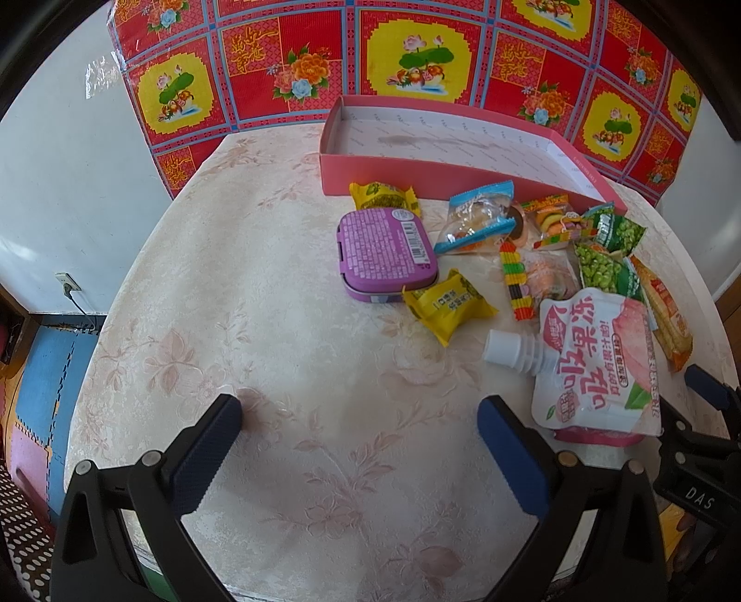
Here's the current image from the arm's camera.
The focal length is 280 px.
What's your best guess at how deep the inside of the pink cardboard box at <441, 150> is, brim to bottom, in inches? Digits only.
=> 1
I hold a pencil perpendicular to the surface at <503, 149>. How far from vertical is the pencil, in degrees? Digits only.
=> 0
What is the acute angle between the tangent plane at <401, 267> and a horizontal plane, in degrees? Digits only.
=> 3
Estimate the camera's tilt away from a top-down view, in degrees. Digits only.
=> 34
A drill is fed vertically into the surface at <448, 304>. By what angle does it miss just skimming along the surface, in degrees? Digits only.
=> 76
